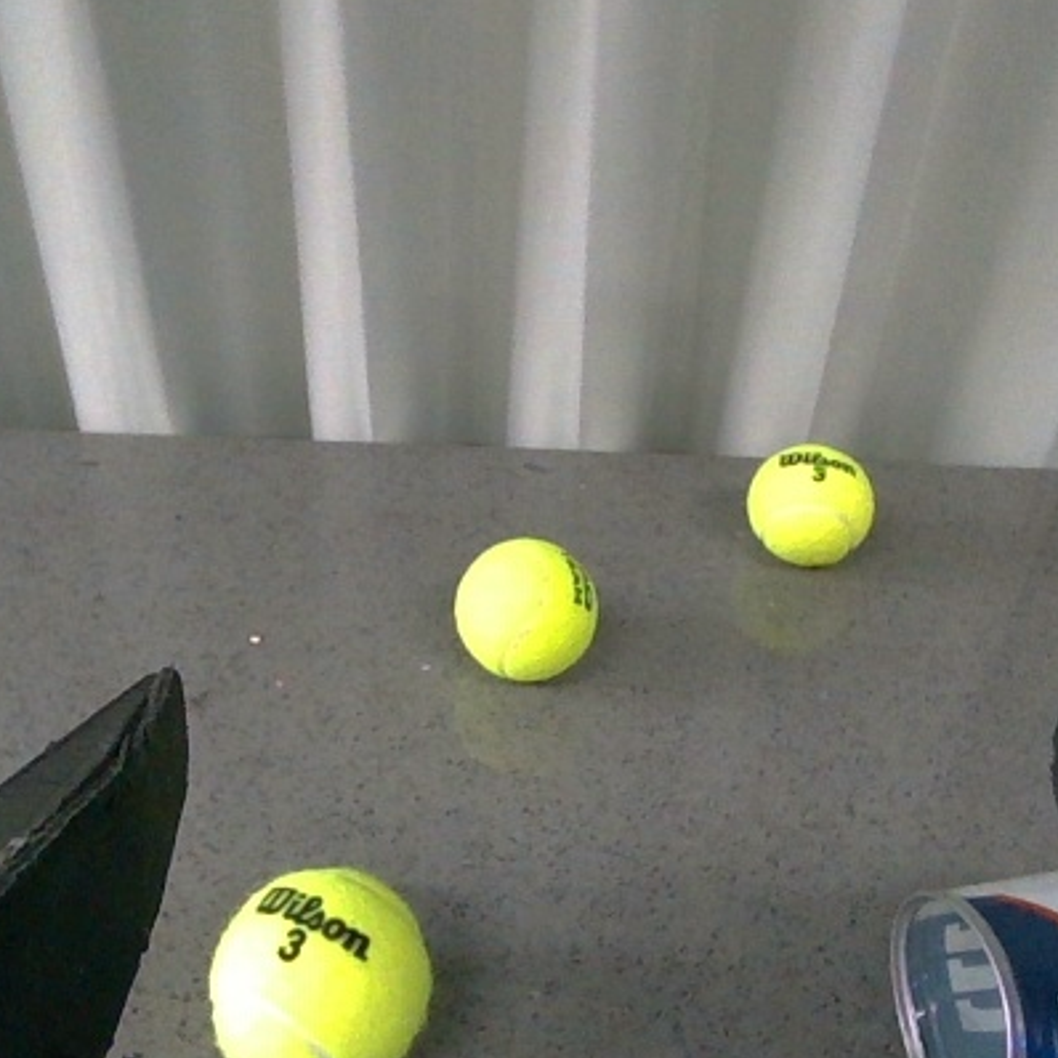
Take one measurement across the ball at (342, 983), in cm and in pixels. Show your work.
Physical size ~ 6.5 cm
Opposite edges: (210, 998), (430, 974)
Size in pixels = sqrt((430 - 210)**2 + (998 - 974)**2) = 221 px
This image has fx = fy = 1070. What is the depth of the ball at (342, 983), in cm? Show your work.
Distance from the camera = focal length * physical size / size in pixels = 1070 * 6.5 / 221 = 31.5 cm
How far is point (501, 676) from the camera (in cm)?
50.7
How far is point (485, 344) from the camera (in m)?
0.684
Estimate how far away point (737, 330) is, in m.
0.676
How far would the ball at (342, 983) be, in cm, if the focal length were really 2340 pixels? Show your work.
Distance from the camera = focal length * physical size / size in pixels = 2340 * 6.5 / 221 = 68.8 cm
